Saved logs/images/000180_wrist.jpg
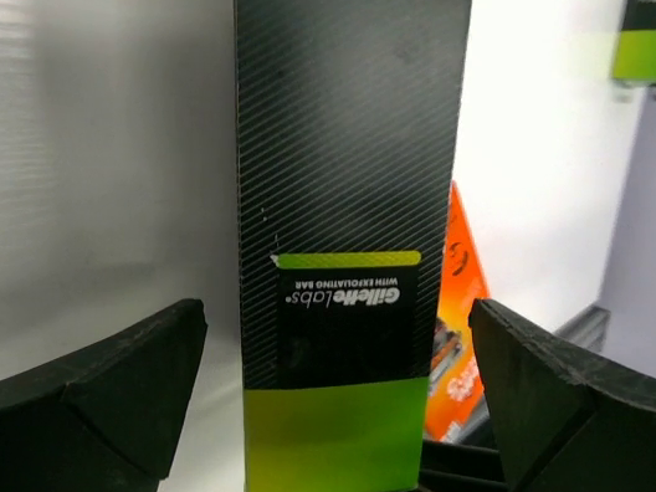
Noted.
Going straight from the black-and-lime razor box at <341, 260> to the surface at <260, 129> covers 3.8 centimetres.
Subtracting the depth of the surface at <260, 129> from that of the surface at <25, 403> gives -3.9 centimetres.
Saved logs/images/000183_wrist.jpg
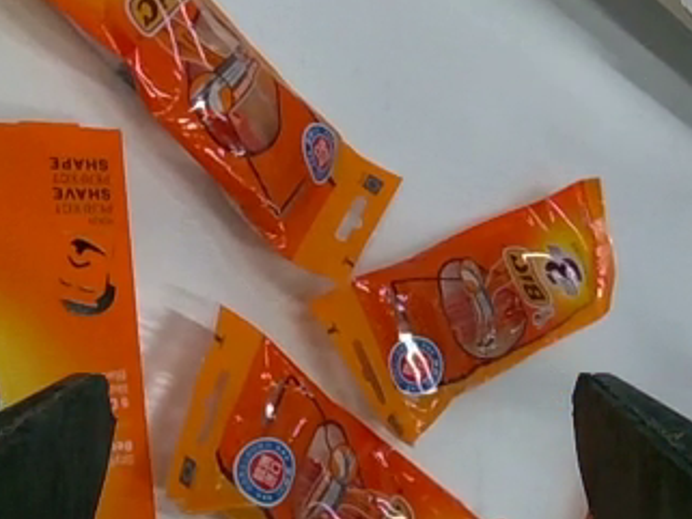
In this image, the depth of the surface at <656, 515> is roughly 10.7 centimetres.
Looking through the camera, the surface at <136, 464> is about 28.2 centimetres away.
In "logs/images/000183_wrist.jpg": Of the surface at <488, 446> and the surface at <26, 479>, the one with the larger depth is the surface at <488, 446>.
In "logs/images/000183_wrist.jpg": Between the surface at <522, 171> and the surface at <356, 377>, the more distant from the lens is the surface at <522, 171>.
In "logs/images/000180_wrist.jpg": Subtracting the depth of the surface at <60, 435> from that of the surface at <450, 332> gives 23.8 centimetres.
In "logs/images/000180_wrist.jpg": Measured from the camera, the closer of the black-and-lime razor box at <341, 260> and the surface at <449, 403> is the black-and-lime razor box at <341, 260>.
